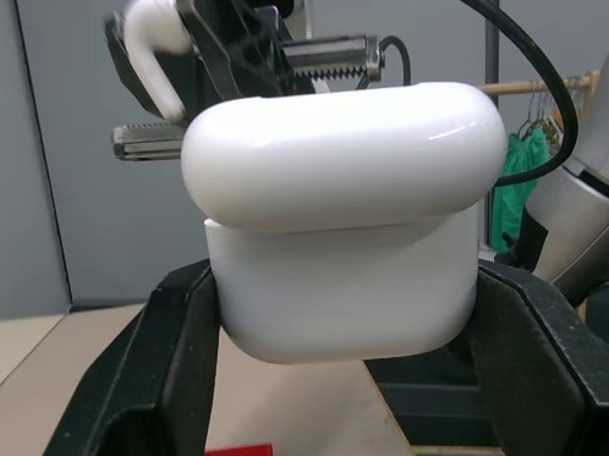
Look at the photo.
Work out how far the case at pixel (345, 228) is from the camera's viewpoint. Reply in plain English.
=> Its depth is about 3.1 inches.
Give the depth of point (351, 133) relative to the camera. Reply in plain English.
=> The camera is 2.8 inches from point (351, 133).
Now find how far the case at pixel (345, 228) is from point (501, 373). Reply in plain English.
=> roughly 1.4 inches
